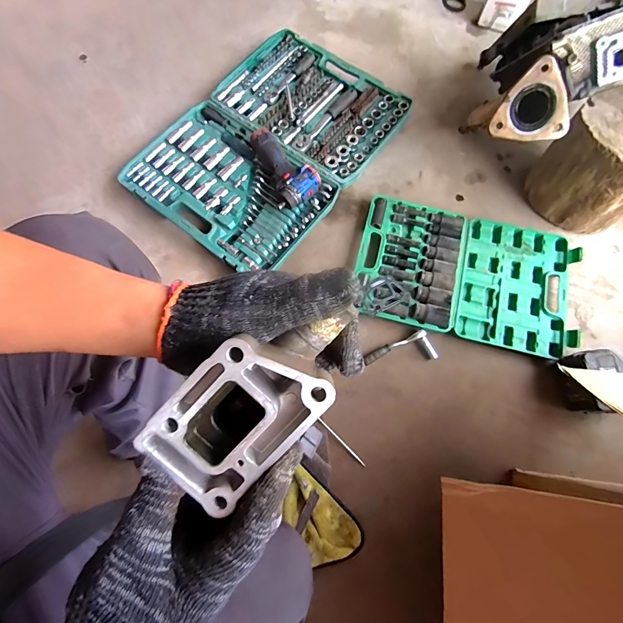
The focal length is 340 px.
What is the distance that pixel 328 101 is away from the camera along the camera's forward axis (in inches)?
35.34

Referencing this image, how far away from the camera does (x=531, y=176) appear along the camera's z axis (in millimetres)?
826

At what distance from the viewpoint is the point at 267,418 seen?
0.196m

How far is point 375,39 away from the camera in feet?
3.375

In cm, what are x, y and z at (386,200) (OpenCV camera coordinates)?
(18.0, -26.8, 82.3)

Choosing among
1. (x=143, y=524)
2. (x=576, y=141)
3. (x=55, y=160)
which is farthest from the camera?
(x=55, y=160)

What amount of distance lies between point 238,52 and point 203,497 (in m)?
1.199

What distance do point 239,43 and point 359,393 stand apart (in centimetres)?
105.3

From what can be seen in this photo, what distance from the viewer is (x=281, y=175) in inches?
31.15

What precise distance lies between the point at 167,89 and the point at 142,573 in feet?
3.726

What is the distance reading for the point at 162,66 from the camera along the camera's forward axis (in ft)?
3.247

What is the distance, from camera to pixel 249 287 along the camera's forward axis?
216 millimetres

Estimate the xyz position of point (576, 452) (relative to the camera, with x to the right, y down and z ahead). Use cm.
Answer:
(51.8, 27.5, 66.9)

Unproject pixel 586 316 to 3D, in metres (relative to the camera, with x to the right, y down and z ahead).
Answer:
(0.611, 0.011, 0.761)

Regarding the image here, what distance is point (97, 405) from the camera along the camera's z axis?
1.289 ft

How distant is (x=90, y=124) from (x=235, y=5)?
0.588m

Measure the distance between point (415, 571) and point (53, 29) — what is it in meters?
1.659

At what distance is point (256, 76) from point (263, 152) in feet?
0.936

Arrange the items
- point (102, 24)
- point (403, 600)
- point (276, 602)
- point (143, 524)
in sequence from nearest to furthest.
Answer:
point (143, 524) → point (276, 602) → point (403, 600) → point (102, 24)

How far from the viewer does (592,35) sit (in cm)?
58.5

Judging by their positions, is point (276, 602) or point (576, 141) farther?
point (576, 141)

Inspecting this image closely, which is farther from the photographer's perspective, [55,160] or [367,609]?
[55,160]
